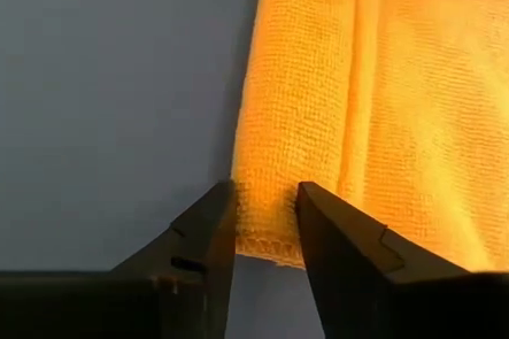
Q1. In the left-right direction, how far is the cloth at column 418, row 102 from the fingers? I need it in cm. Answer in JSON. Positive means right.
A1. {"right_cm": 6.0}

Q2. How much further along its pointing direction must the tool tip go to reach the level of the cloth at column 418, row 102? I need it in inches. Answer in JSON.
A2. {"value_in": 1.4}

